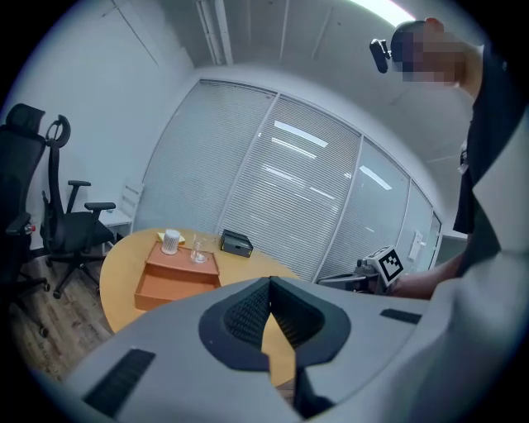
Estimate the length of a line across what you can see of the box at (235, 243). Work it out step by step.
Actual size ≈ 22.3 cm
Endpoints: (220, 238), (252, 249)
Size in the image = √((252 - 220)² + (249 - 238)²) = 34 px
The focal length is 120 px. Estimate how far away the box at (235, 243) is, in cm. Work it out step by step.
Depth = focal length · actual size / size in the image = 120 · 22.3 / 34 = 78.7 cm
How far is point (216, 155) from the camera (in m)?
1.121
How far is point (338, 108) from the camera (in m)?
1.149
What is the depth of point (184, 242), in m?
0.613
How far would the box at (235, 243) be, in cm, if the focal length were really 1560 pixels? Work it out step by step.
Depth = focal length · actual size / size in the image = 1560 · 22.3 / 34 = 1023.2 cm
